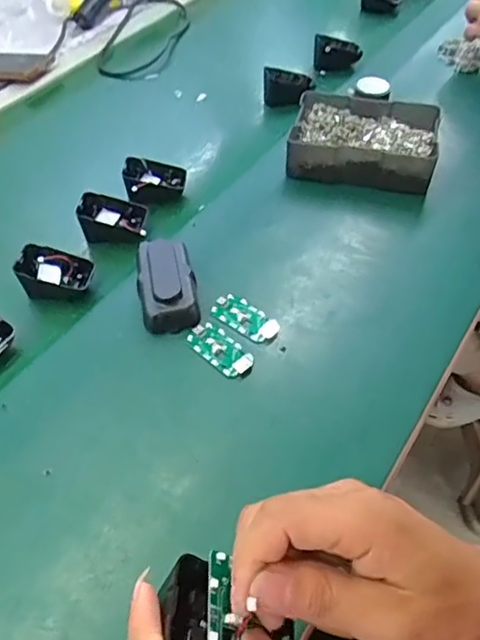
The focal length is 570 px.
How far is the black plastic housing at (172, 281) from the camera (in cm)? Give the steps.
Opposite edges: (158, 238), (174, 333)
Real size ≈ 8.8 cm
Apparent size = √((174 - 158)² + (333 - 238)²) = 96 px
Depth = focal length · real size / apparent size = 570 · 8.8 / 96 = 52.2 cm
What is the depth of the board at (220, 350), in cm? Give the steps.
Opposite edges: (193, 328), (248, 374)
Real size ≈ 6.1 cm
Apparent size = √((248 - 193)² + (374 - 328)²) = 72 px
Depth = focal length · real size / apparent size = 570 · 6.1 / 72 = 48.3 cm
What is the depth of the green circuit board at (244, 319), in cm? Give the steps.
Opposite edges: (215, 300), (276, 338)
Real size ≈ 6.3 cm
Apparent size = √((276 - 215)² + (338 - 300)²) = 72 px
Depth = focal length · real size / apparent size = 570 · 6.3 / 72 = 49.9 cm
